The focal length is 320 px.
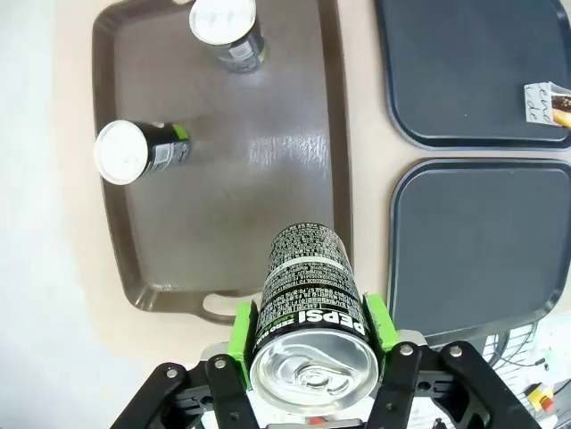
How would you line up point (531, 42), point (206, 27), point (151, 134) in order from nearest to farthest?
point (206, 27) → point (151, 134) → point (531, 42)

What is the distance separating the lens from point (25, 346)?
0.462 m

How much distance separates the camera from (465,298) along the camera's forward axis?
16.04 inches

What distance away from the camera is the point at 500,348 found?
2.029ft

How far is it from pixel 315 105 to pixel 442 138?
0.519 feet

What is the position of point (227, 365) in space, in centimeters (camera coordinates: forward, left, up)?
(10.2, 2.0, -5.0)

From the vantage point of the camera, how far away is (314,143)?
1.147 feet

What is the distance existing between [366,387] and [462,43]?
396 mm

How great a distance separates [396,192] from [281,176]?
0.137m

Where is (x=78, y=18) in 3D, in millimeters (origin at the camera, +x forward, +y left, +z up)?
(306, 276, 266)

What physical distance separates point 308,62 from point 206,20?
146 millimetres

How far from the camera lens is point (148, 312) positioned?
416 millimetres

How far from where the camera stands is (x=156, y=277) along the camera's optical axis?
0.396 metres

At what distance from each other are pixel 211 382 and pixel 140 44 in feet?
1.224

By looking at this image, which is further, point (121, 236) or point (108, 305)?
point (108, 305)

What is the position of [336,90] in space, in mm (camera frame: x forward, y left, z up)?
(333, -56, 141)

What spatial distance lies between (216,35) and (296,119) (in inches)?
5.80

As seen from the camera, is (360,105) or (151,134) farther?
(360,105)

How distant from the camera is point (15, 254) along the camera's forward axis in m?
0.400

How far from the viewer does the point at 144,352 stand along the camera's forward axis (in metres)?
0.439

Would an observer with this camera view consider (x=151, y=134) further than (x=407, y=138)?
No

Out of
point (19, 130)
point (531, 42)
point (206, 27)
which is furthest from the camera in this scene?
point (19, 130)

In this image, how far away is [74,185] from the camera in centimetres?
36.6
